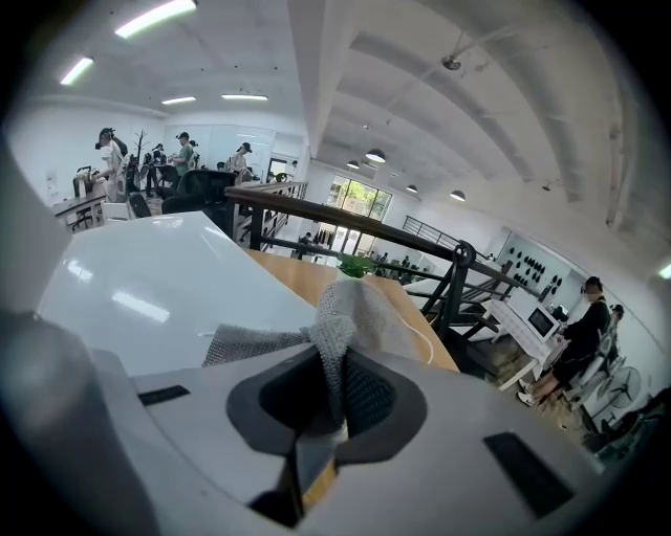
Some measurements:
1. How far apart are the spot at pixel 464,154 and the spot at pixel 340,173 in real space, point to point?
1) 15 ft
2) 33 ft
1)
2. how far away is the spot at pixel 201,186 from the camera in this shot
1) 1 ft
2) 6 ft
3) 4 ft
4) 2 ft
4)
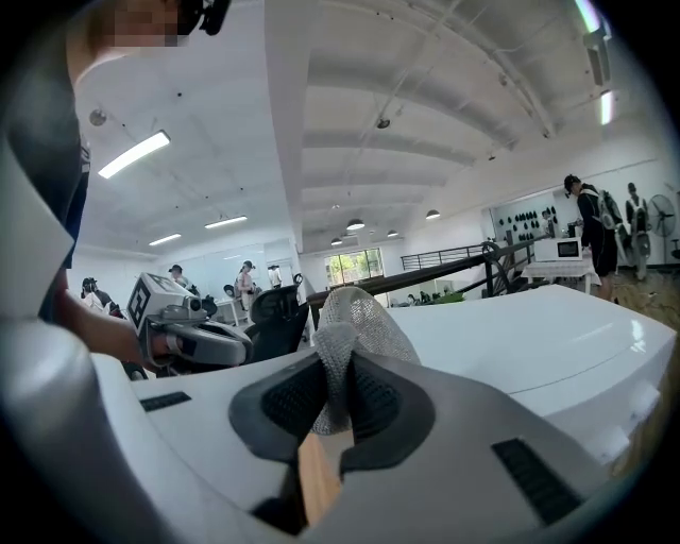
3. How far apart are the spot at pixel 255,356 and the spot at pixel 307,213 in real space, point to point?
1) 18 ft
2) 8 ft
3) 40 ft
1)
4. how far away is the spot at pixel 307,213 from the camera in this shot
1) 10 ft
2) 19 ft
2)
